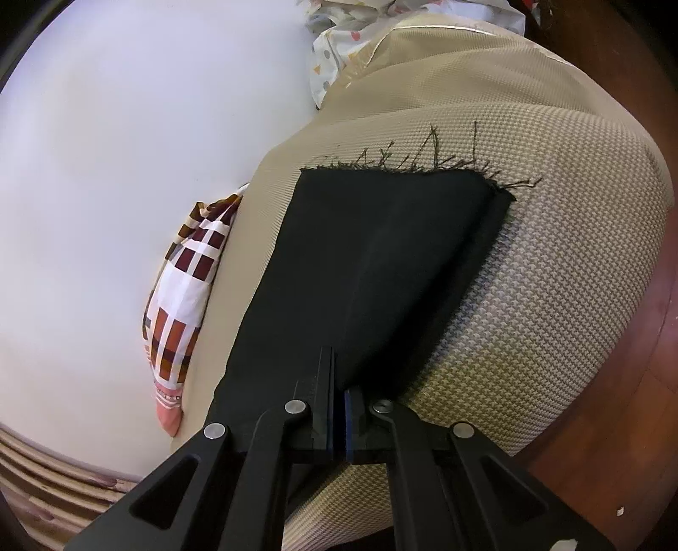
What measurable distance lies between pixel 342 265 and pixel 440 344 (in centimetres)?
7.8

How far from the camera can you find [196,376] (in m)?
0.464

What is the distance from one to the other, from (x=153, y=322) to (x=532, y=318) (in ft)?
2.365

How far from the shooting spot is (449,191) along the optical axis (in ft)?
0.331

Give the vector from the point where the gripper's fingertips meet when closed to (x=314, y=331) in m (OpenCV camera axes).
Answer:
(-0.015, -0.010, 0.027)

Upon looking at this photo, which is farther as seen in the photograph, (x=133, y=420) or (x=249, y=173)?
(x=133, y=420)

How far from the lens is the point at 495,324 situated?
0.273ft

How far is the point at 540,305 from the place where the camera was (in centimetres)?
7.3

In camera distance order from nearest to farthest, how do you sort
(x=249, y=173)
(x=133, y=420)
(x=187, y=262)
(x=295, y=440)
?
(x=295, y=440) < (x=187, y=262) < (x=249, y=173) < (x=133, y=420)

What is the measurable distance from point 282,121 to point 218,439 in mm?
748

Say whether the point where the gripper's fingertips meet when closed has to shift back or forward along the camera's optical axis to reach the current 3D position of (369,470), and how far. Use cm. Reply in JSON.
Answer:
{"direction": "back", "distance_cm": 3.3}

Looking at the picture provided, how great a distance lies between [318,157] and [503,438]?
0.278 metres

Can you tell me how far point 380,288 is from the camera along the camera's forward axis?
11.0 centimetres

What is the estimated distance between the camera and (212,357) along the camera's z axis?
381mm

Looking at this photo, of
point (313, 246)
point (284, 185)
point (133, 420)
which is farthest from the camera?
point (133, 420)

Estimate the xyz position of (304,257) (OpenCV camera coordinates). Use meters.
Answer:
(-0.024, -0.022, 0.190)

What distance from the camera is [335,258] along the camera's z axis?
6.31 inches

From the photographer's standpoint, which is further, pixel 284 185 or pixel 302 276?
pixel 284 185

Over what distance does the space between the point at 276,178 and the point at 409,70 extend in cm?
24.7

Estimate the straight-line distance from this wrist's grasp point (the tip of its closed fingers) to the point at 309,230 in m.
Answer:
0.104

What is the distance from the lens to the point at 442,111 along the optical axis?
0.417ft

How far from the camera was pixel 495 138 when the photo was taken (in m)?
0.095

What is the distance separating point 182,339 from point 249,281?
33.4 centimetres

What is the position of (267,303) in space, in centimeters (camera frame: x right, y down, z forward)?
(-5.9, 1.4, 21.5)

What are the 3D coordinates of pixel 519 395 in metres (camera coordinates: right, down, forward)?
(0.066, 0.039, 0.072)

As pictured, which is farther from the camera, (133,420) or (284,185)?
(133,420)

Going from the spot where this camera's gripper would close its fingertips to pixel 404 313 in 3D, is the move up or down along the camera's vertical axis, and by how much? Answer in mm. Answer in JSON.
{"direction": "up", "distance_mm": 26}
